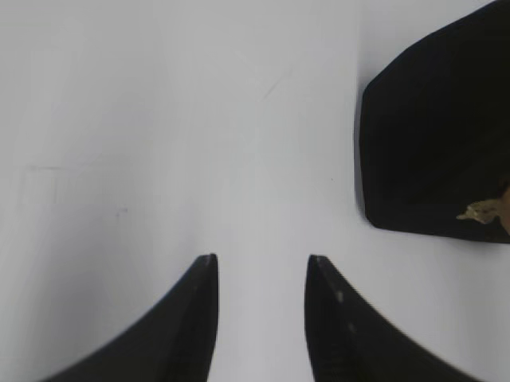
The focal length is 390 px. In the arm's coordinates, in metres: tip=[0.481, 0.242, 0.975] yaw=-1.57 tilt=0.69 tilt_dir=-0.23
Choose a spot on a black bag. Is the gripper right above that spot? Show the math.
Black bag: pixel (439, 135)
Spot straight below the gripper: (216, 297)
Gap right in the picture ~ 0.136 m
Gap up in the picture ~ 0.103 m
Picture right, in the arm's axes = (cos(yaw), sin(yaw)) = (cos(-1.57), sin(-1.57)) = (0.001, -1.000)
Picture up, in the arm's axes = (-sin(yaw), cos(yaw)) = (1.000, 0.001)
Move = gap right * picture right + gap up * picture up = 0.136 * (0.001, -1.000) + 0.103 * (1.000, 0.001) = (0.103, -0.136) m
New position = tip + move = (0.481, 0.242) + (0.103, -0.136) = (0.584, 0.106) m
Length of the move = sqrt(0.103**2 + (-0.136)**2) = 0.171 m
Lined up (within 0.02 m)? 0.171 >= 0.02, so no
